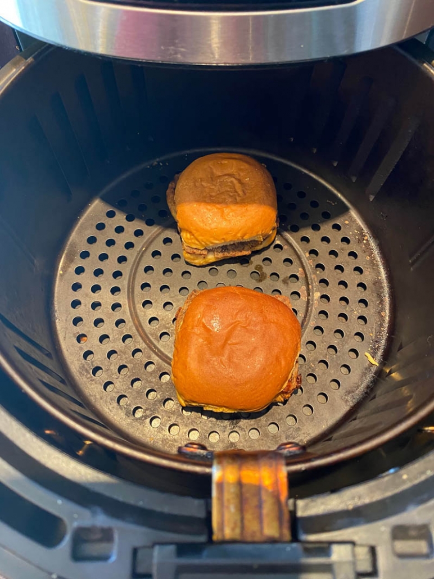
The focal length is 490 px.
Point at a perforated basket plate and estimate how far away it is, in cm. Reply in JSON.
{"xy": [158, 281], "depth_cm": 31.8}
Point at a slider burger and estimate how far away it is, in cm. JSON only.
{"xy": [235, 349], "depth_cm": 26.3}
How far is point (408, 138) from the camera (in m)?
0.280
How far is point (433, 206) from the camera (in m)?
0.276
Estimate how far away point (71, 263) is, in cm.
32.4
